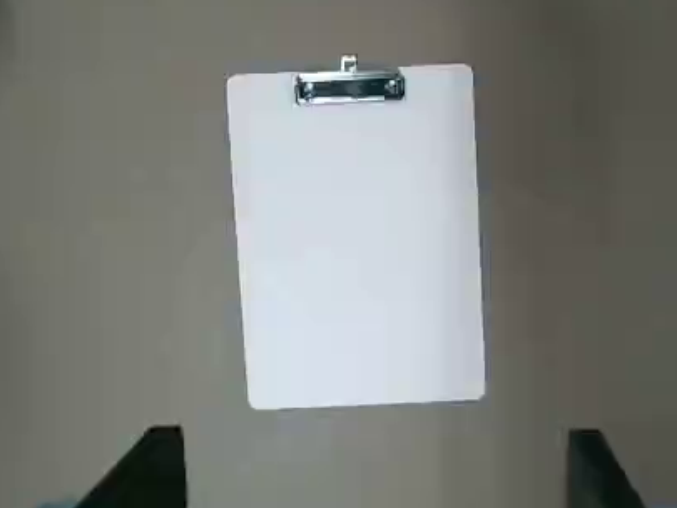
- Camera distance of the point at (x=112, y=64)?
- 60.6 centimeters.
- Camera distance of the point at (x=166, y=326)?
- 62.4 centimeters.
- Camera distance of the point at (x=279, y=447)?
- 62.4 centimeters.
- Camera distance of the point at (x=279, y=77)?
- 59.1 centimeters.
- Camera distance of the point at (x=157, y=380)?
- 63.0 centimeters.
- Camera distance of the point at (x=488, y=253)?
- 58.5 centimeters.
